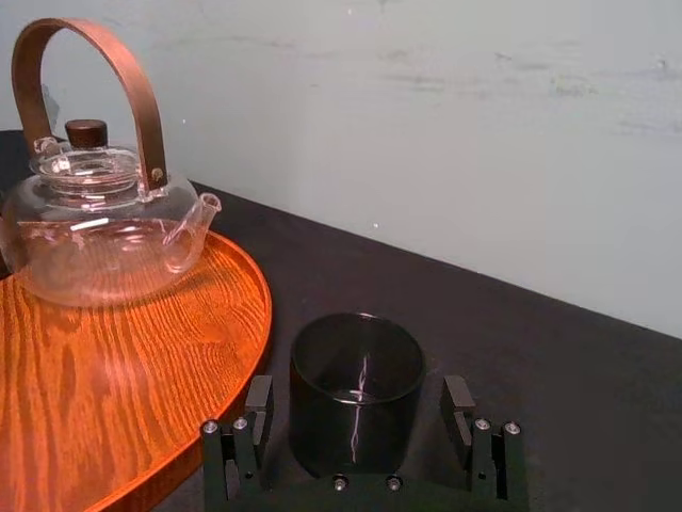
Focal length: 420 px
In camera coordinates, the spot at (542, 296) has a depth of 38.9 cm.
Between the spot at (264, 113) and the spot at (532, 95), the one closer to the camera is the spot at (532, 95).
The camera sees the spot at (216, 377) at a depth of 26.3 cm.
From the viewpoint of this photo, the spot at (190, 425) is 23.0 cm away.
